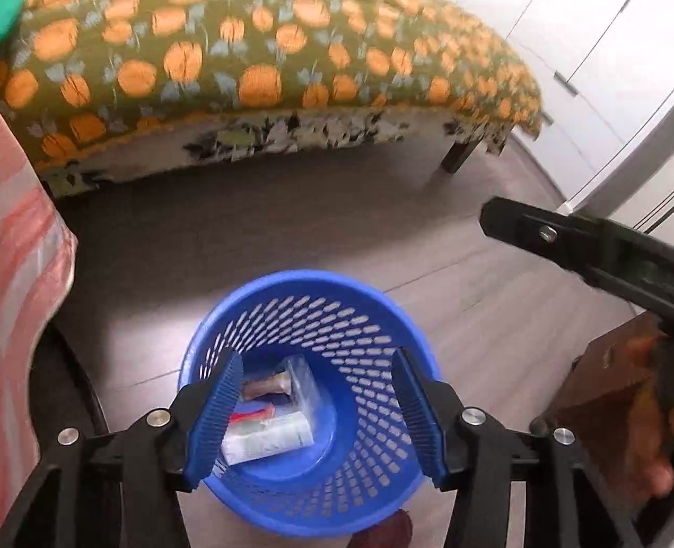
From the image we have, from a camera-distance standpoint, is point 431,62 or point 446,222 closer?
point 431,62

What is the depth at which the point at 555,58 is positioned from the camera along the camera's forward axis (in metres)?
1.007

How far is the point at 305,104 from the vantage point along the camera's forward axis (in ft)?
1.141

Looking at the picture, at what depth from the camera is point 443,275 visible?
0.767m

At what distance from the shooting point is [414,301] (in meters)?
0.695

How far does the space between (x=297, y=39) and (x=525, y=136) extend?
148.6 cm

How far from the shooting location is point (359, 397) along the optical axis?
44.4cm

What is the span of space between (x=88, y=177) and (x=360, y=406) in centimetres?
52.5

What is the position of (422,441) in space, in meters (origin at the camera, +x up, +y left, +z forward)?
(-0.046, -0.024, 0.079)

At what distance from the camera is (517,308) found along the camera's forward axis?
823mm

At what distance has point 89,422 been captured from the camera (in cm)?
34.7

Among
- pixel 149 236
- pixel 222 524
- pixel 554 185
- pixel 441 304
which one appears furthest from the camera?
pixel 554 185

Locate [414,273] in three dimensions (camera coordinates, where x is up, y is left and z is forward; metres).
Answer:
(0.002, -0.179, 0.735)

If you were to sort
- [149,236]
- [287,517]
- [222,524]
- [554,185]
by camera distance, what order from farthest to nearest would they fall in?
1. [554,185]
2. [149,236]
3. [222,524]
4. [287,517]

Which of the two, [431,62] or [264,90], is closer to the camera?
[264,90]

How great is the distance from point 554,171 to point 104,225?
173.4 cm

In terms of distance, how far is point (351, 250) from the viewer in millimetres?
696

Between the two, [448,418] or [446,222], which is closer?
[448,418]

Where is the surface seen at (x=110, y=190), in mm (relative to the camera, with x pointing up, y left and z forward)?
(176, 470, 547)

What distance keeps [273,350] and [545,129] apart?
1.563 metres

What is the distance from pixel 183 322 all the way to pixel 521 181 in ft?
4.674

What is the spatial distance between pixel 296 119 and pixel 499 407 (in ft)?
2.382

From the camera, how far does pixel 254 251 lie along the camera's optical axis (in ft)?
2.002
